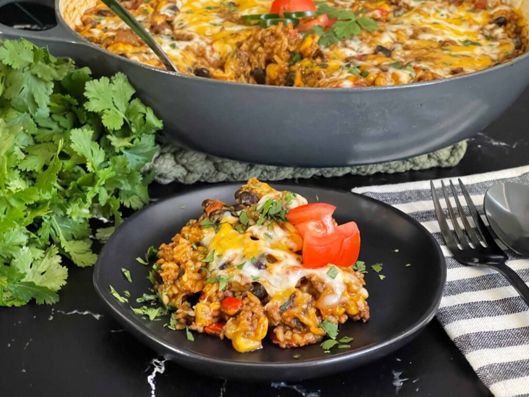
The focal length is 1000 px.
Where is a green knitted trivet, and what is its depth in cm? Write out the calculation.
Pixel: (245, 171)
Opposite edges: (156, 169), (461, 158)
Size in pixels = √((461 − 156)² + (169 − 158)²) = 305 px
Actual size ≈ 24.5 cm
Depth = focal length × actual size / size in pixels = 1000 × 24.5 / 305 = 80.3 cm
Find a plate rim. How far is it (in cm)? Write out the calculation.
Pixel: (291, 363)
Opposite edges: (100, 296), (441, 296)
Size in pixels = 441 − 100 = 341 px
Actual size ≈ 19.5 cm
Depth = focal length × actual size / size in pixels = 1000 × 19.5 / 341 = 57.2 cm
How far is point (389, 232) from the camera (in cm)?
67.8
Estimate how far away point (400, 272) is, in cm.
65.1
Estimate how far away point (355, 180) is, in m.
0.81
